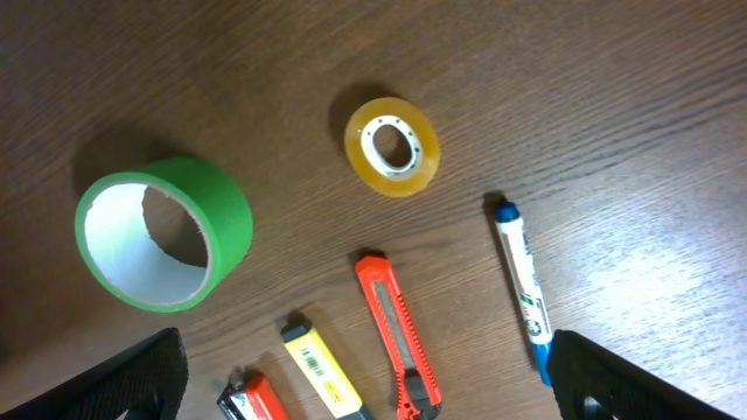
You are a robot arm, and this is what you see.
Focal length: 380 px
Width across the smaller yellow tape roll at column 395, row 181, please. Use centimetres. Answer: Around 5.0 cm
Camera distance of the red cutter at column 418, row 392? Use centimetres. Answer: Around 27.9 cm
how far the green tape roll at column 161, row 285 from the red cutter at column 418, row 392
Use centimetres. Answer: Around 19.6 cm
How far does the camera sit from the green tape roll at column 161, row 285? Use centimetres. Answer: Around 24.9 cm
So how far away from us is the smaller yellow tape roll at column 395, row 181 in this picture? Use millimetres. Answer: Around 225 mm
